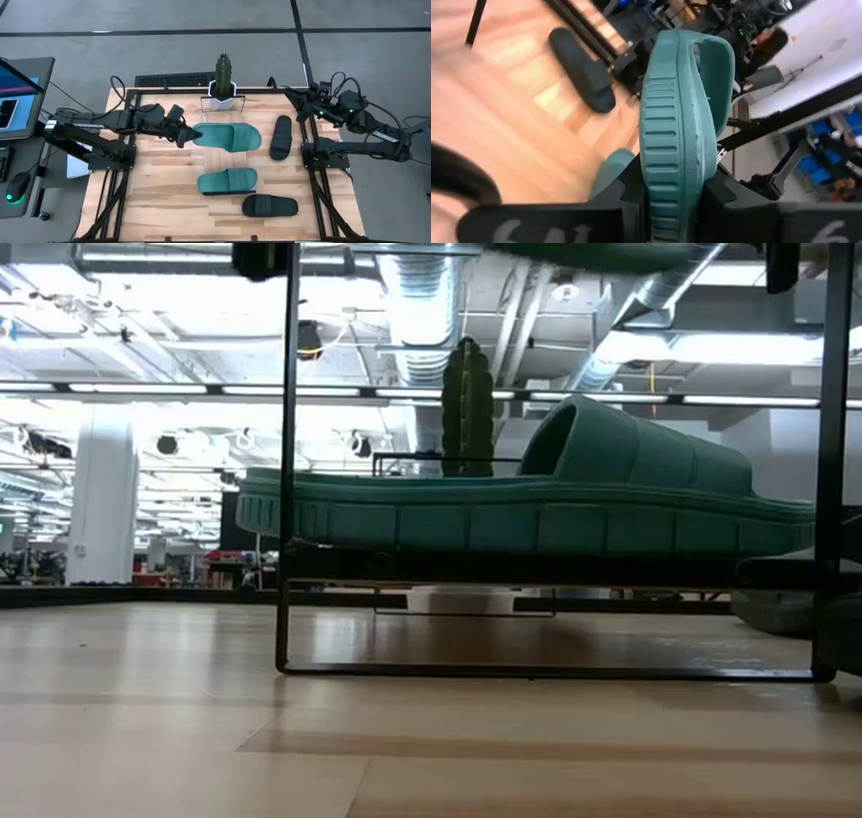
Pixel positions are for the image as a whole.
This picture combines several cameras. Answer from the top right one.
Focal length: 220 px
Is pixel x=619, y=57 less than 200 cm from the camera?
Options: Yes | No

Yes

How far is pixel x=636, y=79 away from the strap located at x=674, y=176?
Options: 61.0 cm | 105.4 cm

61.0 cm

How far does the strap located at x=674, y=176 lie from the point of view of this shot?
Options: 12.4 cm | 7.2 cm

7.2 cm

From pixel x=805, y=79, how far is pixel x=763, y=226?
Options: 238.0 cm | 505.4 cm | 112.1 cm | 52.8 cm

505.4 cm

